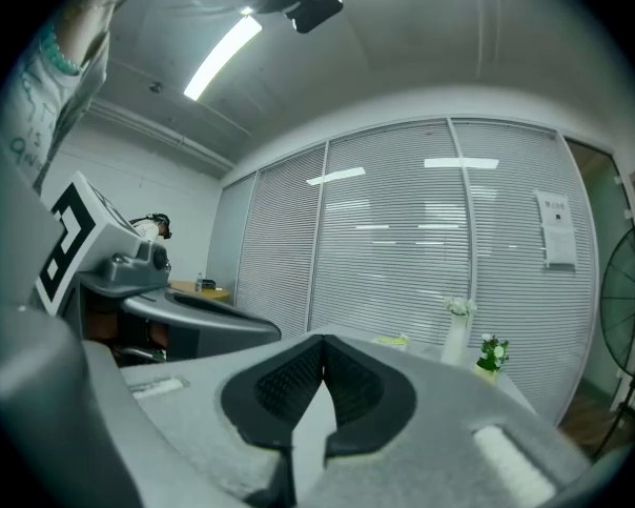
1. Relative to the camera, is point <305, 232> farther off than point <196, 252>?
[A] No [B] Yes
[A]
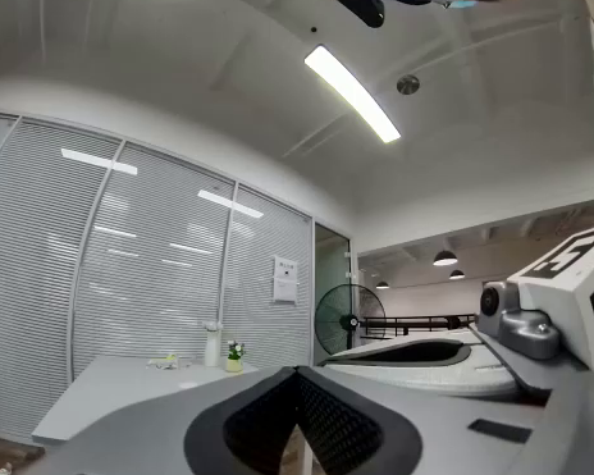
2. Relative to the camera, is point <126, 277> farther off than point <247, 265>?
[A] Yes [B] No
[B]
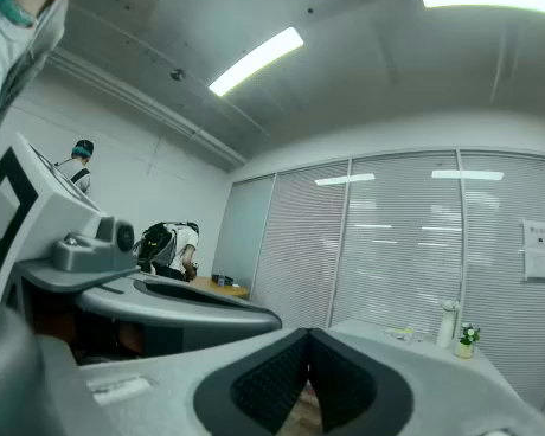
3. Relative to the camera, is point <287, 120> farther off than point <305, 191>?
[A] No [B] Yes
[B]
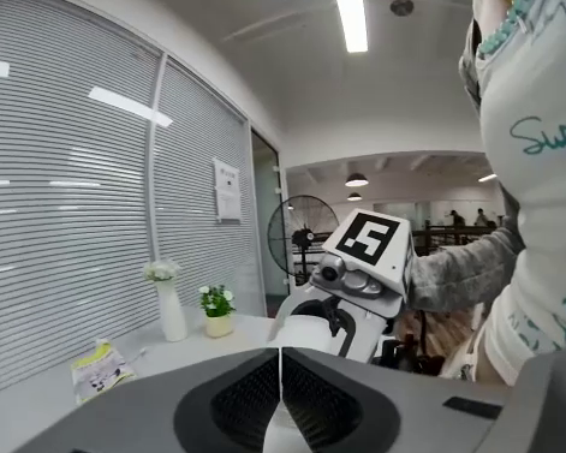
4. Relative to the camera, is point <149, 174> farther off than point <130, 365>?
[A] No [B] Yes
[B]
